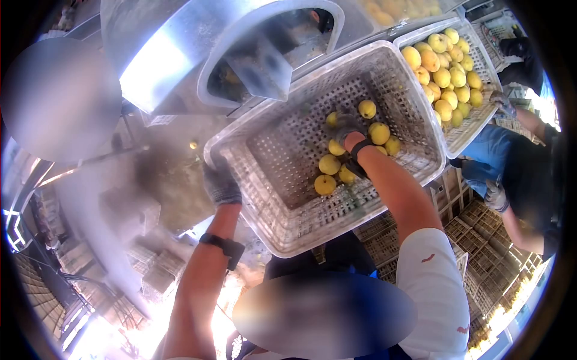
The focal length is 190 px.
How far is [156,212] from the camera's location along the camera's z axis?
5.794ft

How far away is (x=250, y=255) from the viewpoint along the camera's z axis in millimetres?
1758

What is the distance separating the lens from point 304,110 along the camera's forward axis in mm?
611

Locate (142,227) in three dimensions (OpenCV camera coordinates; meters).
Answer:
(-1.765, 0.615, 1.762)

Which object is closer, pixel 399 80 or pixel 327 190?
pixel 399 80

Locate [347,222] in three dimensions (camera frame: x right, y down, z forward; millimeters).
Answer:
(163, 110, 437)

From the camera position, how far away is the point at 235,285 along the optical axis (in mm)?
1816

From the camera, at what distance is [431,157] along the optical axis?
1.302ft

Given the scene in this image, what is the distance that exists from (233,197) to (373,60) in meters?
0.513

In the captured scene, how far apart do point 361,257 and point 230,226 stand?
49.5 centimetres

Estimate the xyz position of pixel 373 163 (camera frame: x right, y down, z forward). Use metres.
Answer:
(0.211, -0.034, 0.395)

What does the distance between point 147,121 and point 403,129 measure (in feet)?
5.903

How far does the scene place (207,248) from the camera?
30.8 cm

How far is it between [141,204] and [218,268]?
2.126 m

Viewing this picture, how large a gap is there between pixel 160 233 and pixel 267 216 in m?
2.048

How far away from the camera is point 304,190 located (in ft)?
2.295

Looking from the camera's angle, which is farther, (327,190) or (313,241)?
(327,190)

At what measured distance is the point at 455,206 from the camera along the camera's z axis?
1.313m

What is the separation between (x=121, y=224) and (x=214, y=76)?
2.635m

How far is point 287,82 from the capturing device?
282mm
